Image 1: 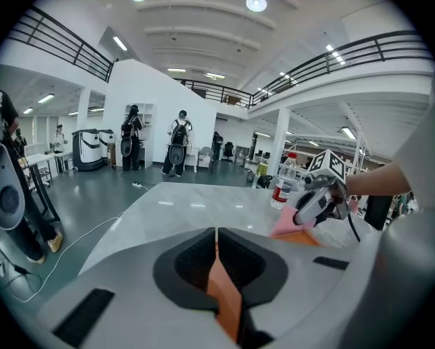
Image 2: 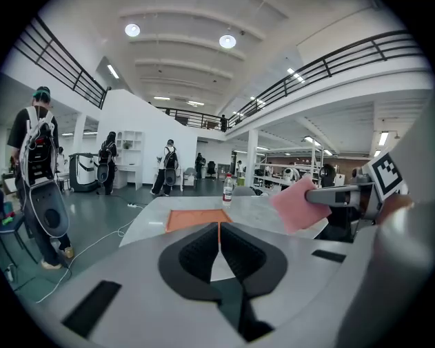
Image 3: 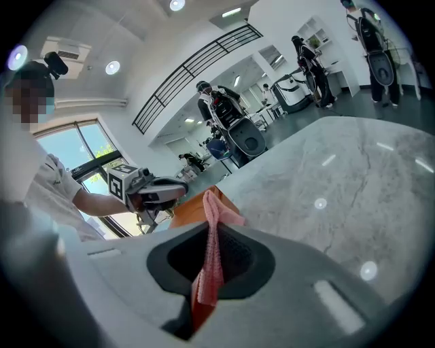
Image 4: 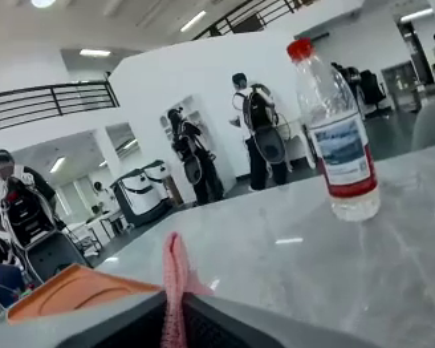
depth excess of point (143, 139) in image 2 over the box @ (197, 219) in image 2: 2.55 m.
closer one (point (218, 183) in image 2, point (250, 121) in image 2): Point (250, 121) in image 2.
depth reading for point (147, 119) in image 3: 3.44 m.
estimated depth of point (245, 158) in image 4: 3.67 m.
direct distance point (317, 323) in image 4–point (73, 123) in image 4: 4.58 m.
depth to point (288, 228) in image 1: 0.19 m.
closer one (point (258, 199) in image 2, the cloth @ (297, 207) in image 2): The cloth @ (297, 207) in image 2.
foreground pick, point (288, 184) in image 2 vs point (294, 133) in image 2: Point (288, 184) in image 2.
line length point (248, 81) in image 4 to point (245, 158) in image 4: 1.31 m.
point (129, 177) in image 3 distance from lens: 0.20 m.
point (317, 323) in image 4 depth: 0.13 m.
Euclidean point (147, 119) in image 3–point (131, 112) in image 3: 0.87 m.
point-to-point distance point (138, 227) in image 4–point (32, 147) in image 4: 2.57 m.
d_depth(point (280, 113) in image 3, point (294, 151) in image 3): 2.84 m.
